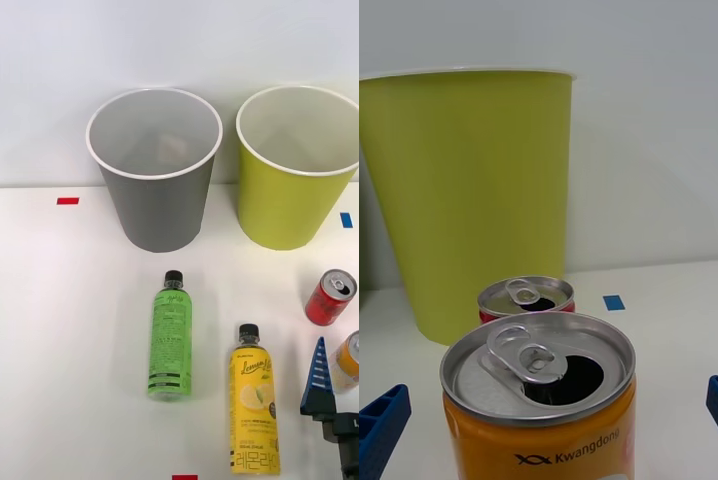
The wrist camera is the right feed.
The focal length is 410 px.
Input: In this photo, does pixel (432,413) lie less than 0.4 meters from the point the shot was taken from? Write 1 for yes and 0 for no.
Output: 1
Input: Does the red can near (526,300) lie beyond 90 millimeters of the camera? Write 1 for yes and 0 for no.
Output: 1
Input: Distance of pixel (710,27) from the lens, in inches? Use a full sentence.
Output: In this image, the depth of pixel (710,27) is roughly 18.3 inches.
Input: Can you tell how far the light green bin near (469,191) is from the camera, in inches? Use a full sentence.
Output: Measured from the camera, the light green bin near (469,191) is 12.7 inches away.
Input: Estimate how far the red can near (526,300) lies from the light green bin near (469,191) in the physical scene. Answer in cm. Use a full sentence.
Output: As the crow flies, the light green bin near (469,191) to the red can near (526,300) is 13.6 centimeters.
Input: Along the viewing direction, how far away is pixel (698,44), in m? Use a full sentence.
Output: The estimated depth of pixel (698,44) from the camera is 0.469 meters.
